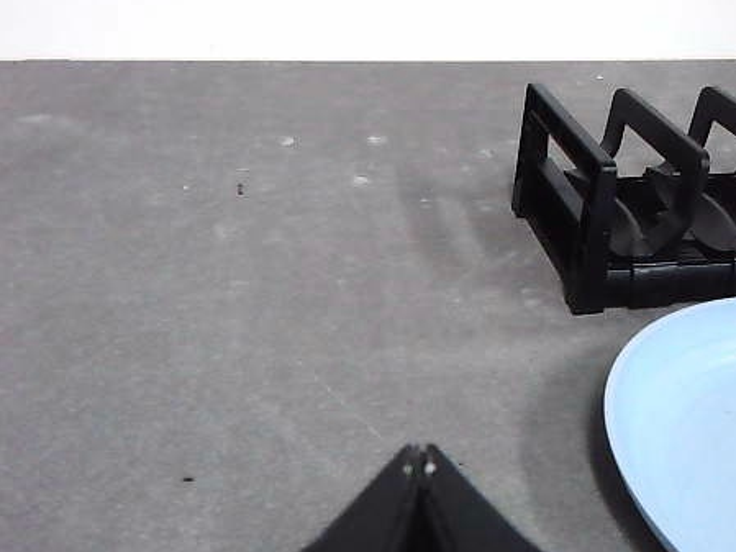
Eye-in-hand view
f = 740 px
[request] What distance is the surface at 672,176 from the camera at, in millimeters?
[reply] about 405 millimeters
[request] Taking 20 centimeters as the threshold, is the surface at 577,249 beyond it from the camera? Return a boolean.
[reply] true
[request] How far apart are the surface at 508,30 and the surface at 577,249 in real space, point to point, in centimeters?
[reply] about 42.2 centimeters
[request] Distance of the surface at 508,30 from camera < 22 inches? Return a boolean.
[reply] false
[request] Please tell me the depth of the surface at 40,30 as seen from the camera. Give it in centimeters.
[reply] about 68.8 centimeters
